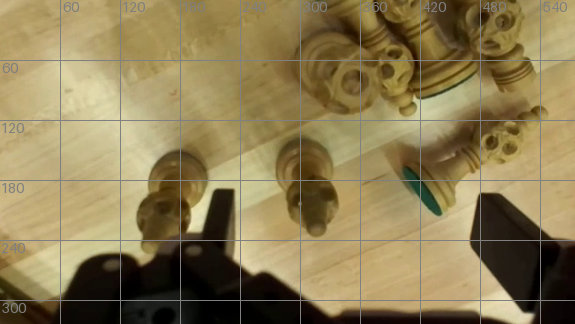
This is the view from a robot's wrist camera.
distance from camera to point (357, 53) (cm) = 15.4
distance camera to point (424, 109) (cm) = 21.6
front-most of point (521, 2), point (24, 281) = point (521, 2)
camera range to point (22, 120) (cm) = 20.8
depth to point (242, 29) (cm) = 20.0
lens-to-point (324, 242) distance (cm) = 23.7
